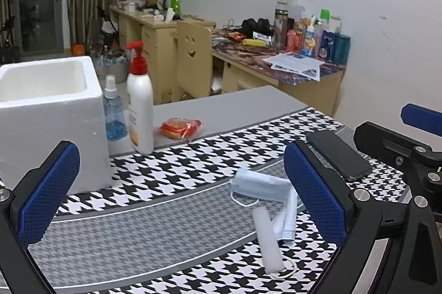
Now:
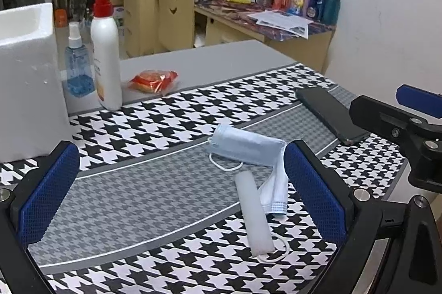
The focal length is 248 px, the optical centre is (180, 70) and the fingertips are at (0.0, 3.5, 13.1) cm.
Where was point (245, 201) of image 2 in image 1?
[260, 230]
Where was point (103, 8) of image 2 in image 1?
[140, 67]
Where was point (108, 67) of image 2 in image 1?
[144, 118]
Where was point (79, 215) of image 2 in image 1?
[121, 243]
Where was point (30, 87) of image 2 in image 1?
[80, 136]
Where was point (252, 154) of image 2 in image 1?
[267, 192]
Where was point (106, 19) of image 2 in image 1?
[143, 76]
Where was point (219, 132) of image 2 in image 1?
[239, 175]
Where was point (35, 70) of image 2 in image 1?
[86, 123]
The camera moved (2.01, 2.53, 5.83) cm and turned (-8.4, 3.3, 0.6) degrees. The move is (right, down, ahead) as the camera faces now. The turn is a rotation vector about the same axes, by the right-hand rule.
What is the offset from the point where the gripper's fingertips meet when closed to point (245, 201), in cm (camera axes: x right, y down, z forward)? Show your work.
Same point in image 1: (260, 230)
Lens distortion: too large to triangulate
Depth by eye ≈ 23.0 cm
Right of the camera ≈ 6.8 cm
Down from the camera ≈ 13.9 cm
From the fingertips = (right, down, depth) - fingertips = (6.8, 13.9, 23.0) - (0.0, 3.5, 13.1) = (6.8, 10.4, 9.9) cm
Between the fingers? no
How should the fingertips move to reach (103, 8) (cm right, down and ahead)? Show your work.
Same point in image 1: (140, 67)
Lens distortion: too large to triangulate
Depth by eye ≈ 32.2 cm
Right of the camera ≈ -10.7 cm
Down from the camera ≈ -8.5 cm
From the fingertips = (right, down, depth) - fingertips = (-10.7, -8.5, 32.2) - (0.0, 3.5, 13.1) = (-10.7, -12.0, 19.1) cm
Between the fingers? no
